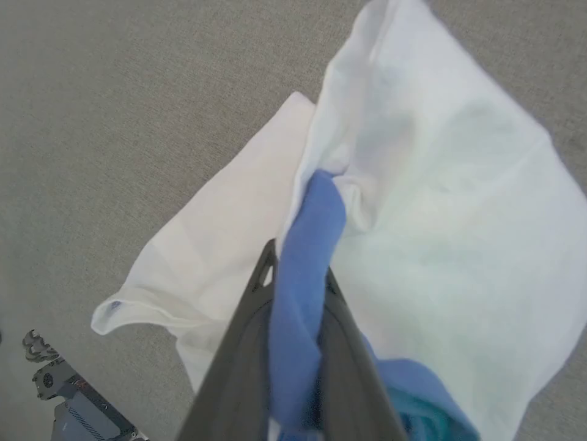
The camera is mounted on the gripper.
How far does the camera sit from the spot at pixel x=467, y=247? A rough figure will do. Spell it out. Fourteen centimetres
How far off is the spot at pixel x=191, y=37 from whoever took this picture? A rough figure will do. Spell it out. Twenty-two centimetres
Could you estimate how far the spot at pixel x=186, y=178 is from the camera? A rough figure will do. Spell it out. Twenty centimetres
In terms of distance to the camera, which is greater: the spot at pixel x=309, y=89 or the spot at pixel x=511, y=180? The spot at pixel x=309, y=89
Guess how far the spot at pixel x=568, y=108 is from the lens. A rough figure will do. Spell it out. Fifteen centimetres
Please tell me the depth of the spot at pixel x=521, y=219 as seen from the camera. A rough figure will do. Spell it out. Fourteen centimetres
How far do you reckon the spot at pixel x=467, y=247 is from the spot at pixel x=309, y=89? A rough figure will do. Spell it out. Thirteen centimetres
